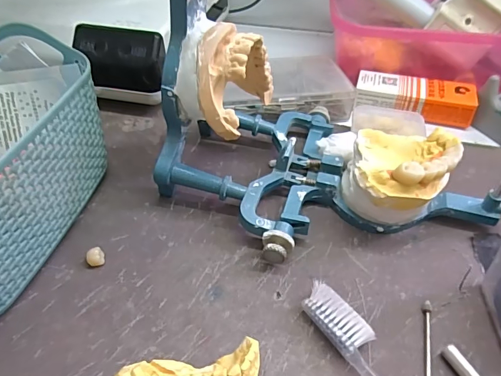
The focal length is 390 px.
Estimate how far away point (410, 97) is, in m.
0.332
